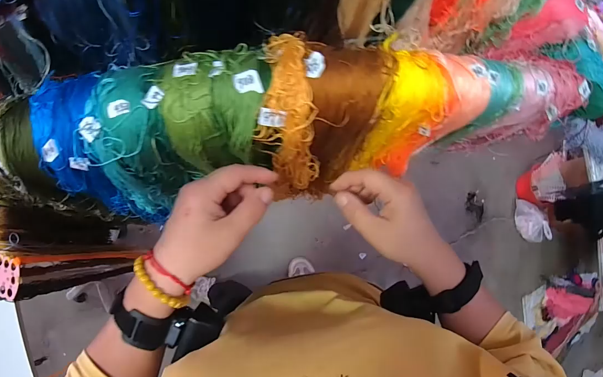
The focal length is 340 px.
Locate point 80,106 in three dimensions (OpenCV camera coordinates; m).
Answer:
(-0.213, -0.080, 0.271)

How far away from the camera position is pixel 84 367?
0.226 metres

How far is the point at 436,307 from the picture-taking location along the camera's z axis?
0.978 ft

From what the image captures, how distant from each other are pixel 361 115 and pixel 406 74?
60mm

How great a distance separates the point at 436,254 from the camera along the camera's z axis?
29.8 cm

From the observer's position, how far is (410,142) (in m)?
0.394

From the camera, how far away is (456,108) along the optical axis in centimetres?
32.1

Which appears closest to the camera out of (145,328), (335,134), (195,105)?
(145,328)

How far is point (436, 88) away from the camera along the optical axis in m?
0.310

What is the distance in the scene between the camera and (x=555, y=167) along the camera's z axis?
51.13 inches

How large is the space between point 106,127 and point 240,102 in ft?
0.431

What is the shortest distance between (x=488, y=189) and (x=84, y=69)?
63.17 inches

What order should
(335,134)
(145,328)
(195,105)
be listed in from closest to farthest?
(145,328), (195,105), (335,134)

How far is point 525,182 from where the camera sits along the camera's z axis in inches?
53.63

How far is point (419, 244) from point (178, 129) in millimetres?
242

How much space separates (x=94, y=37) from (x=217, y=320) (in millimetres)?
364

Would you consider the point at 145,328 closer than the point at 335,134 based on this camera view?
Yes

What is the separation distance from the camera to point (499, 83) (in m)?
0.311

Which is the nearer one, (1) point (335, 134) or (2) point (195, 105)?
(2) point (195, 105)

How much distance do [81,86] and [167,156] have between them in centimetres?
12.1

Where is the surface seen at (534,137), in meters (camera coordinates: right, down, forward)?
(0.344, -0.076, 0.414)

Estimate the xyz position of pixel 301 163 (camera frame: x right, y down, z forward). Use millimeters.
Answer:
(0, -28, 384)
